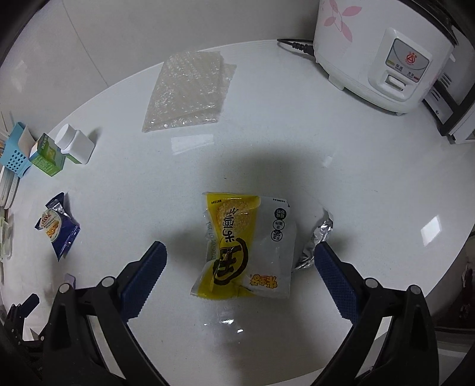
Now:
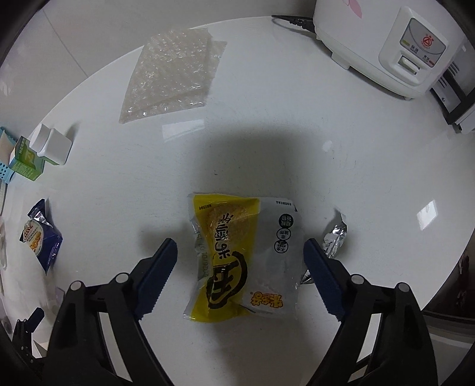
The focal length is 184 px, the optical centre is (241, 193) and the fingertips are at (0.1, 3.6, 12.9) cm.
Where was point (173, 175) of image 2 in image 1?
[189, 178]
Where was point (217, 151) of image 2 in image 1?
[226, 160]
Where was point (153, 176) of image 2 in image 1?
[172, 177]
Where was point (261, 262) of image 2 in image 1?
[260, 248]
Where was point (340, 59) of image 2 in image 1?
[335, 81]
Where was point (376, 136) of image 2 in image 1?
[367, 149]
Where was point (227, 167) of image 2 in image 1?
[235, 173]
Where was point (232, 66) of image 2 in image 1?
[241, 88]
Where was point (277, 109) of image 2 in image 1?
[278, 127]
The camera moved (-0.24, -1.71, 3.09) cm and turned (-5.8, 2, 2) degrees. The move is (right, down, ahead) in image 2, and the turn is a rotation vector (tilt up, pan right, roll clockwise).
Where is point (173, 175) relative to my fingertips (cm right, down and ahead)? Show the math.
In image 1: (189, 178)
Lens distortion: small
With the camera's turn undone = (189, 178) rotated by (5.8, -2, -2) degrees = (180, 161)
Disparity in y = 161 - 175 = -14 px
Pixels from centre = 161 - 193 = -32 px
Depth = (focal length × move down - pixels from centre × move ahead) / disparity = (184 × (-1.71) - (-32) × 3.09) / (-14) = (-314.64 - (-98.88)) / (-14) = -215.76 / (-14) = 15.4 cm
Right of the camera ≈ -6.1 cm
Down from the camera ≈ -1.6 cm
Offset = (right, down, depth) - fingertips = (-6.1, -1.6, 15.4) - (0.1, 3.6, 12.9) = (-6.2, -5.2, 2.5) cm
Between the fingers? no
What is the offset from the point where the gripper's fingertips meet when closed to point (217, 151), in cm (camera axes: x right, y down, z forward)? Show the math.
In image 1: (226, 160)
Lens distortion: small
With the camera's turn undone = (226, 160) rotated by (5.8, -2, -2) degrees = (218, 141)
Disparity in y = 141 - 151 = -10 px
Pixels from centre = 141 - 193 = -52 px
Depth = (focal length × move down - pixels from centre × move ahead) / disparity = (184 × (-1.71) - (-52) × 3.09) / (-10) = (-314.64 - (-160.68)) / (-10) = -153.96 / (-10) = 15.4 cm
Right of the camera = (x - centre x) × depth / focal length = (217 - 241) × 15.4 / 184 = -2.0 cm
Down from the camera = (y - centre y) × depth / focal length = (151 - 193) × 15.4 / 184 = -3.5 cm
Offset = (right, down, depth) - fingertips = (-2.0, -3.5, 15.4) - (0.1, 3.6, 12.9) = (-2.1, -7.1, 2.5) cm
Between the fingers? no
